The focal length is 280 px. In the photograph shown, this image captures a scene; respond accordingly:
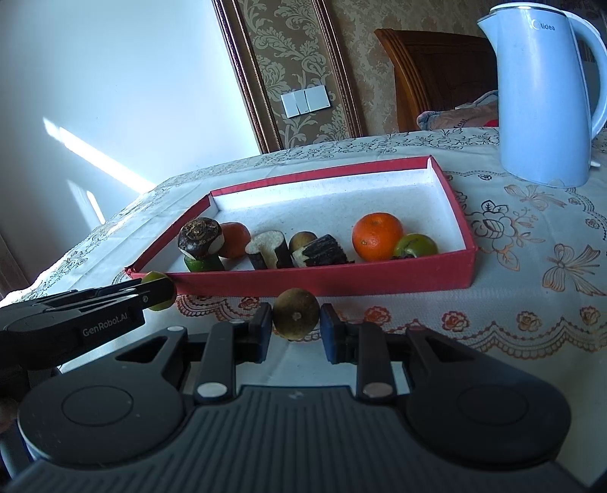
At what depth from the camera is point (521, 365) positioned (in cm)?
10.7

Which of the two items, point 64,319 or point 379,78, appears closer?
point 64,319

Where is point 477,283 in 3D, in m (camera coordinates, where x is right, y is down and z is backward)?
(0.130, 0.031, -0.169)

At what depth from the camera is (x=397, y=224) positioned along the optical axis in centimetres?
20.8

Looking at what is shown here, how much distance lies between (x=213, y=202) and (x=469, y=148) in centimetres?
42.3

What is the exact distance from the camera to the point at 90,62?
67.5 cm

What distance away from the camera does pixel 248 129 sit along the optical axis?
0.96 m

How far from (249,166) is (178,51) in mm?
593

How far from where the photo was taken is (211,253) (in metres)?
0.25

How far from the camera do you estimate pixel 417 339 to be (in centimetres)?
7.6

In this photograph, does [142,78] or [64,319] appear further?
[142,78]

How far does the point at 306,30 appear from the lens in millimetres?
833

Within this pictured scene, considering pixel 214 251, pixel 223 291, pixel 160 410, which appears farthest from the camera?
pixel 214 251

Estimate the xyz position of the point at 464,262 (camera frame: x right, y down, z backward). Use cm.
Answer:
(10.8, 1.5, -15.7)

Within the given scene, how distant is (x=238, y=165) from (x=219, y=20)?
570mm

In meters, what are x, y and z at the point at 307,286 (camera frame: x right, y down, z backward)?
(0.009, 0.033, -0.200)

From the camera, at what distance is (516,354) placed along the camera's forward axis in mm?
114

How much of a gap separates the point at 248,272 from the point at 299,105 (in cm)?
89.6

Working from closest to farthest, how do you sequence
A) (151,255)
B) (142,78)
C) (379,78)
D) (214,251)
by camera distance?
(214,251) < (151,255) < (142,78) < (379,78)

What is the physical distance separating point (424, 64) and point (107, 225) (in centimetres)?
133.0

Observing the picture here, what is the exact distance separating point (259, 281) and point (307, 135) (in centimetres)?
89.6

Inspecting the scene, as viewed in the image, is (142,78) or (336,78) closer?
(142,78)

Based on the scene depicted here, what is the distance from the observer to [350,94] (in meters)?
0.98
